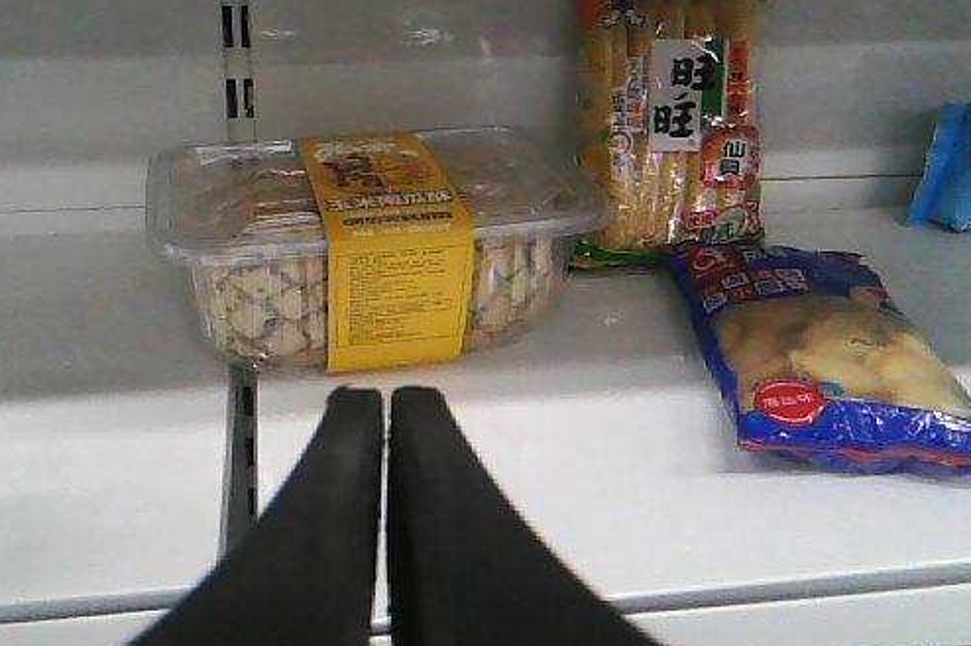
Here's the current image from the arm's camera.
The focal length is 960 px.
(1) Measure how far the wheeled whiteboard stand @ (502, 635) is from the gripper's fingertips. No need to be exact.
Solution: about 5 cm
